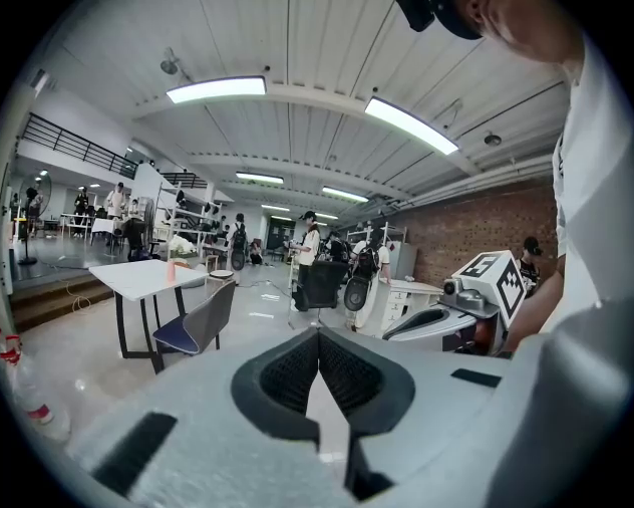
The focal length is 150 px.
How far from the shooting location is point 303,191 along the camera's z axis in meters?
4.728

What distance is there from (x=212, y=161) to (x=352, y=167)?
10.744ft

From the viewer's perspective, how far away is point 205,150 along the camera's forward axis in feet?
8.417

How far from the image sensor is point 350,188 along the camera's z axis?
3.914 m

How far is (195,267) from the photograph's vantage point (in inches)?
105.77

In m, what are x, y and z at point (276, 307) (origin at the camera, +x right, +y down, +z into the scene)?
(-0.673, 0.894, 2.384)

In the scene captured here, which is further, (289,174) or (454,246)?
(289,174)

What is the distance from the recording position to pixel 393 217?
13.910ft

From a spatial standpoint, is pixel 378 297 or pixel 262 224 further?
pixel 262 224

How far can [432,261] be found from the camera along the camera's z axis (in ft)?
9.092

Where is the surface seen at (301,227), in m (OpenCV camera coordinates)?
(-0.532, -0.913, 5.109)

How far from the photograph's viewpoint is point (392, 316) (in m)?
2.152

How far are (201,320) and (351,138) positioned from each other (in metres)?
2.836

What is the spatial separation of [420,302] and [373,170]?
8.990 ft

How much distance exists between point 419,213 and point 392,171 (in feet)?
4.343

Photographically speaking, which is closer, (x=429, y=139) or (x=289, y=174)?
(x=429, y=139)

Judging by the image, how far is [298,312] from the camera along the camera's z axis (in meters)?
2.357

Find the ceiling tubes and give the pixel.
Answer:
(216,89)
